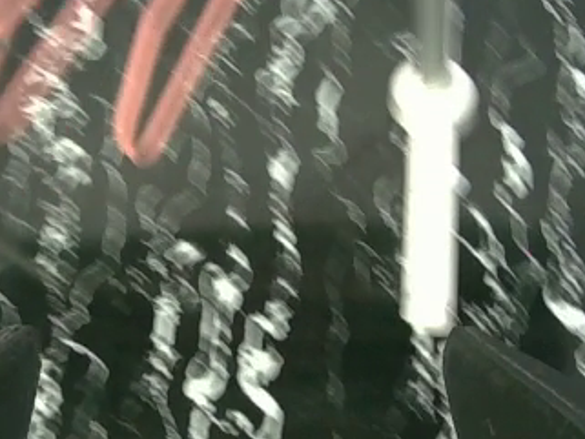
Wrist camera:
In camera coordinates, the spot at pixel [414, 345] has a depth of 50 cm.
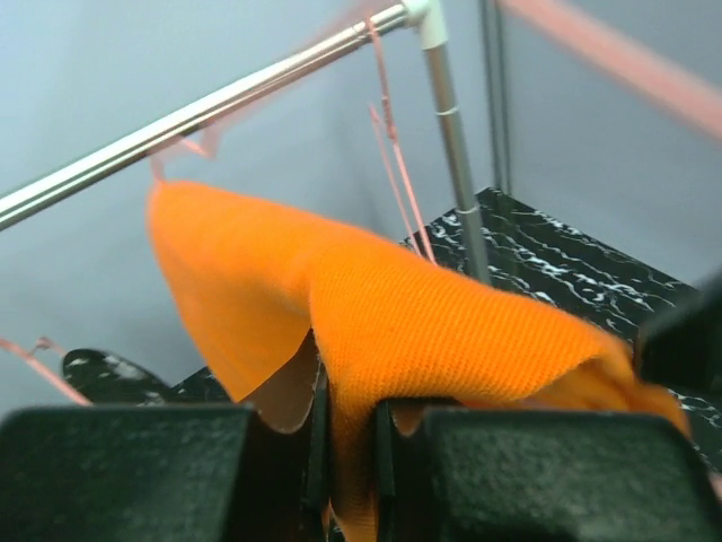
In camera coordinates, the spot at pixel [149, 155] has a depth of 30 cm.
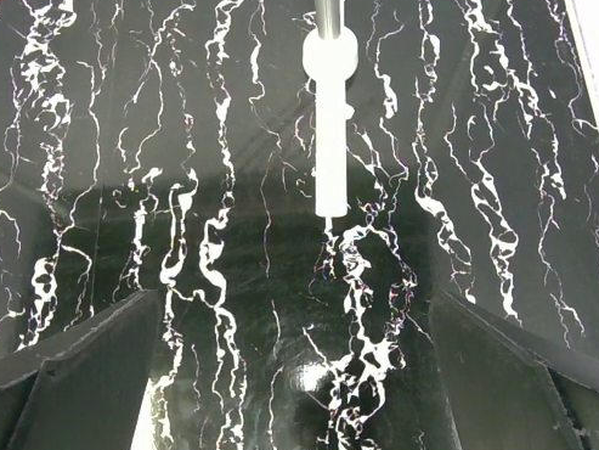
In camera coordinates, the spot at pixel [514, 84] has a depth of 50 cm.
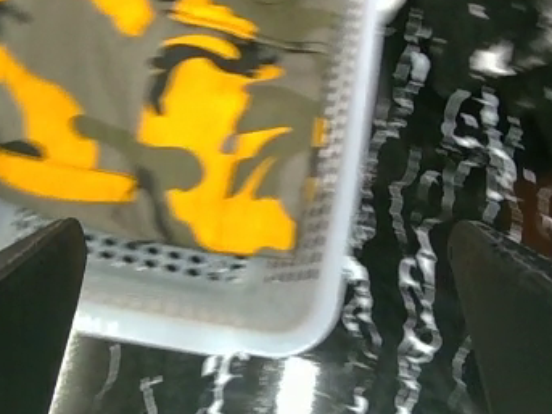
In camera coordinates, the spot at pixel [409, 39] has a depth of 54 cm.
